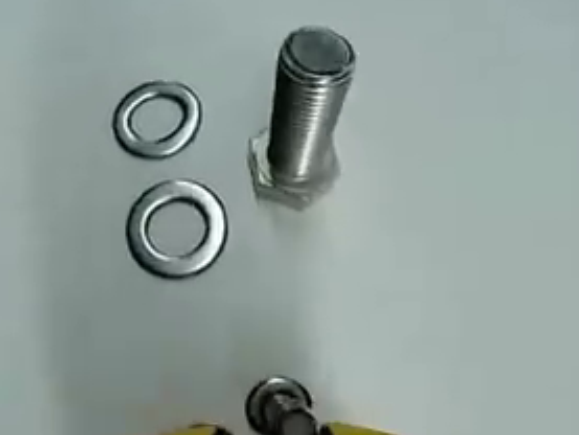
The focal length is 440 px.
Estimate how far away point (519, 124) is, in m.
0.176
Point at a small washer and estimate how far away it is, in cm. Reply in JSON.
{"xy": [168, 193], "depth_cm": 16.0}
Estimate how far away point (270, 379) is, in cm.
14.0
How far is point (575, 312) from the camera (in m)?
0.148
